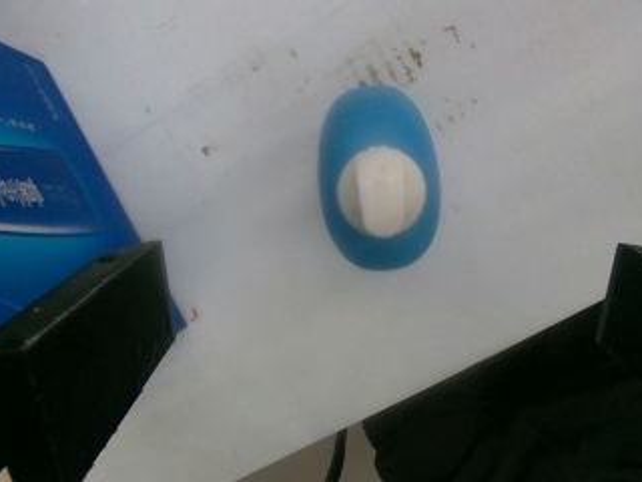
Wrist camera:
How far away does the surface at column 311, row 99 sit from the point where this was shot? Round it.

14 inches.

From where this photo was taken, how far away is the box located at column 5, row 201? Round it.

10 inches.

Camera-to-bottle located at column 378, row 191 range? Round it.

6 inches.

